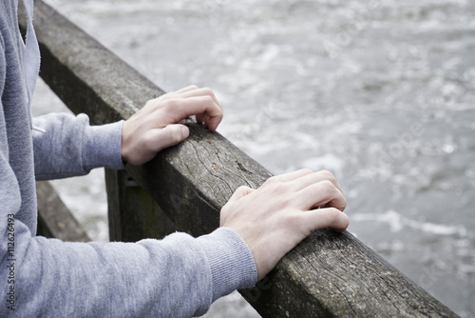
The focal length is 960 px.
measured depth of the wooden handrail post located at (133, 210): 5.9 feet
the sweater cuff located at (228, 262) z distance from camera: 4.0 feet
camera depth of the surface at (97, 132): 5.0 feet
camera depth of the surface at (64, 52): 6.0 feet
